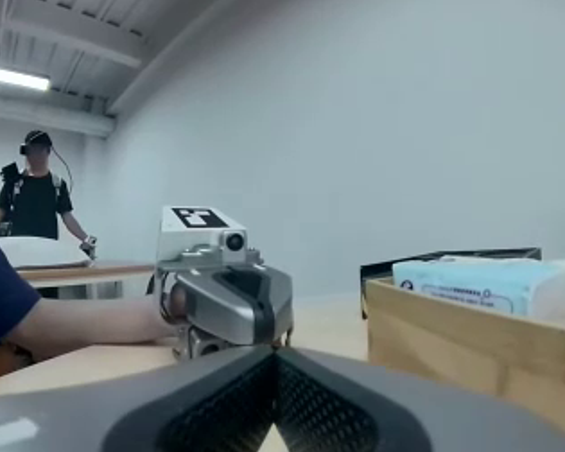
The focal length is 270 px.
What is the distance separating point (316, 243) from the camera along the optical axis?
1303mm

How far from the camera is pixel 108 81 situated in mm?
2952

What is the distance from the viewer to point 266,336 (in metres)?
0.156

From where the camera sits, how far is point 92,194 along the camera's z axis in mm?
3255

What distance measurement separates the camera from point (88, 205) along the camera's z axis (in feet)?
10.588

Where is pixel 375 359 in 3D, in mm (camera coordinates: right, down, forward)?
(82, 118, 220)

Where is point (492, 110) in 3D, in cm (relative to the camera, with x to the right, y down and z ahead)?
(78.3, -42.2, 81.8)

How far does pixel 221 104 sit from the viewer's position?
5.627 ft

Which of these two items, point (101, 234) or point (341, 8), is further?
point (101, 234)

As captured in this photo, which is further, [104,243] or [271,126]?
[104,243]

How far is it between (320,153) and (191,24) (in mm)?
1707

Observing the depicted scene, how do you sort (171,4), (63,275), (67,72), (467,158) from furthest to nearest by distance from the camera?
1. (67,72)
2. (171,4)
3. (63,275)
4. (467,158)

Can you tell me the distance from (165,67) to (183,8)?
1.893ft

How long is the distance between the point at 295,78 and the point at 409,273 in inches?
55.81

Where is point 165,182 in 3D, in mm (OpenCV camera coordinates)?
(-986, -369, 2159)

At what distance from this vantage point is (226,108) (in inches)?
66.23

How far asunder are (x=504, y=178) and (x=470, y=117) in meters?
0.260

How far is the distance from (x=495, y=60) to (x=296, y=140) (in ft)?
3.153

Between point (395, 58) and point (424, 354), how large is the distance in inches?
49.50

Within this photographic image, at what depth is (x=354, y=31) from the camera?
1.130 metres

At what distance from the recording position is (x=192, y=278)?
210 millimetres

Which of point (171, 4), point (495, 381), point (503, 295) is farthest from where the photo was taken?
point (171, 4)
